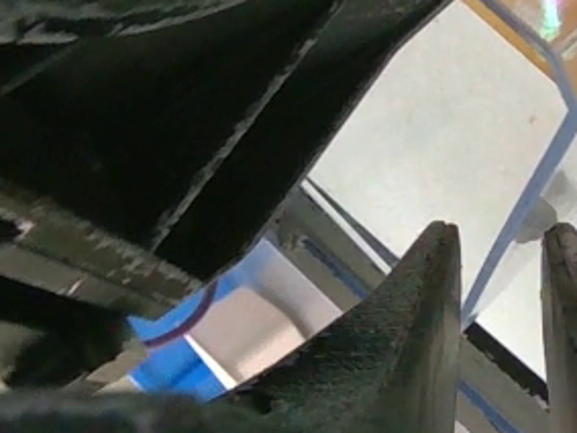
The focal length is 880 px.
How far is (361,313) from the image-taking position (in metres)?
0.101

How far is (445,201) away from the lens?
0.295 m

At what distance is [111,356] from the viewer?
0.139m

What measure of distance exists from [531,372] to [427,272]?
25.2cm

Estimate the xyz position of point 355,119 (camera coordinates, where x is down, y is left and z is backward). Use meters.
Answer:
(-0.034, -0.024, -0.315)

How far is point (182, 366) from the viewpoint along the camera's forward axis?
0.733 metres

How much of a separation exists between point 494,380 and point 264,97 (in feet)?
0.935

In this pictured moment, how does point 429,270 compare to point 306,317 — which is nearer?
point 429,270

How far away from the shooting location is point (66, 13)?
0.286 feet

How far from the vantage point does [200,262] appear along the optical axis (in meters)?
0.148

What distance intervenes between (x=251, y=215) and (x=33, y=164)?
0.154ft

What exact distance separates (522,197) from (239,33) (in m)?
0.126

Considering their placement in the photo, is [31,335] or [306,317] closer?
[31,335]

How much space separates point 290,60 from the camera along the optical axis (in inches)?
5.10

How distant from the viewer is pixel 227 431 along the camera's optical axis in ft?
0.121

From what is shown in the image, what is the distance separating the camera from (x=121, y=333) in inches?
5.54

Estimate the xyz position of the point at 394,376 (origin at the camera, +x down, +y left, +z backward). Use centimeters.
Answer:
(1.5, -1.0, -8.2)

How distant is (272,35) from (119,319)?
0.157ft

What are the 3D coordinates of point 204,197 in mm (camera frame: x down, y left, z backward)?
(-3, 12, -148)
